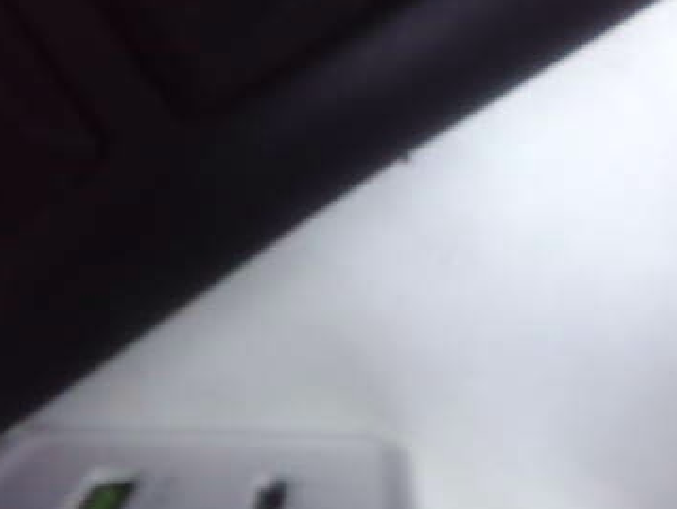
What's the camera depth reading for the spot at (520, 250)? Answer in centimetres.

8.7 centimeters

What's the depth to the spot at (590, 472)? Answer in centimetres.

9.1 centimeters

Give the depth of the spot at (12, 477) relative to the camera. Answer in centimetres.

9.2 centimeters

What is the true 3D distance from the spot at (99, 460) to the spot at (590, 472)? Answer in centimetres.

5.3 centimeters

